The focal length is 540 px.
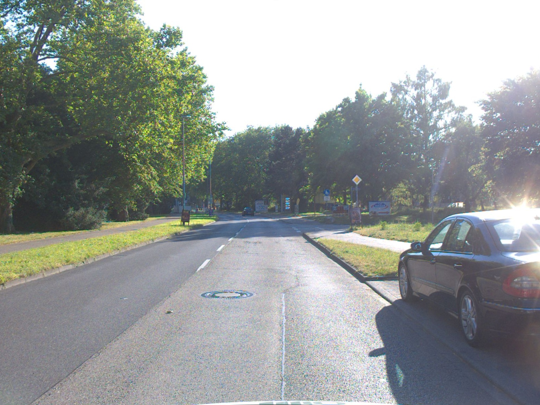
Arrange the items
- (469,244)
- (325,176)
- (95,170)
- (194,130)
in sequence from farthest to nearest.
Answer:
(325,176), (194,130), (95,170), (469,244)

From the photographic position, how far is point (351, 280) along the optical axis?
38.1 ft

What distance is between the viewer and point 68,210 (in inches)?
1414

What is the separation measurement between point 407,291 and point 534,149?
2361 centimetres

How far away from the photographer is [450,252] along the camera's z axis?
6.93 meters

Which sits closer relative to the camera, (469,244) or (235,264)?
(469,244)

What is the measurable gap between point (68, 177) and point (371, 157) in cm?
2860

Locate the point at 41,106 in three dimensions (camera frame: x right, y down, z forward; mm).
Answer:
(-15230, -6091, 36396)

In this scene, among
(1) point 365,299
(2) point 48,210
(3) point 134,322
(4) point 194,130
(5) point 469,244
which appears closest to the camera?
(5) point 469,244

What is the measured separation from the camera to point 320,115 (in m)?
68.6

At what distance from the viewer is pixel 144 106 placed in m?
33.0

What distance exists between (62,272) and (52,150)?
58.2ft

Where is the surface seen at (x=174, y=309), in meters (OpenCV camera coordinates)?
(-1.44, 1.56, 8.30)

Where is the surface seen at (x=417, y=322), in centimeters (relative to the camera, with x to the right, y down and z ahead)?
(207, 159, 762)

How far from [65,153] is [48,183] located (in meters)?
2.93

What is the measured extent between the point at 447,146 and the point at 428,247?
5246cm

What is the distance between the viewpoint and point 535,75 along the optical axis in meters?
32.1

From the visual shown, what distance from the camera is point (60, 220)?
34.2m

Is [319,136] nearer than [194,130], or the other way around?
[194,130]

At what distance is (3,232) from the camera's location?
3143cm

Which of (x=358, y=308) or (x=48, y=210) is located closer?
(x=358, y=308)

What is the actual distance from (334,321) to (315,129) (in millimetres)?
50360

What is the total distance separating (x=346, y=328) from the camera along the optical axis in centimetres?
706
